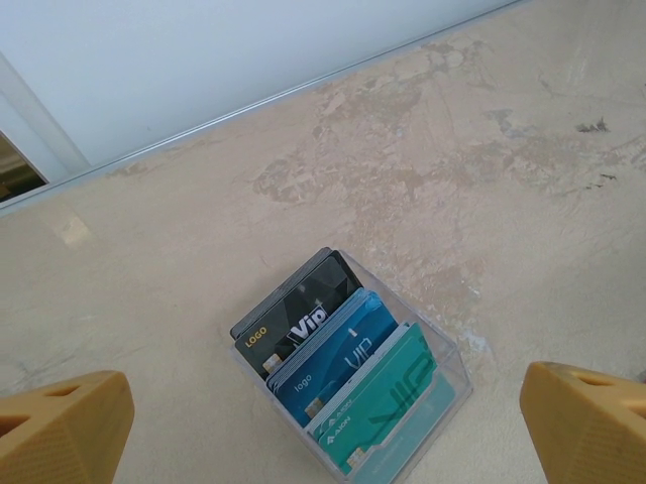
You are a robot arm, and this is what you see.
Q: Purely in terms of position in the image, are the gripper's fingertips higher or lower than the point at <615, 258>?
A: Lower
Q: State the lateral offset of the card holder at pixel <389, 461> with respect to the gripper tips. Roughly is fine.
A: Right 0.04 metres
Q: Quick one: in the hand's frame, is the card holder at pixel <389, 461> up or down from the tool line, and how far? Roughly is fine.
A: Down 0.15 metres
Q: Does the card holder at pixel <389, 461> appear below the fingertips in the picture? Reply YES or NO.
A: YES
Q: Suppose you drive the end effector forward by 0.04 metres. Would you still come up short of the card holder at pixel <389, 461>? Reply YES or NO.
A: YES
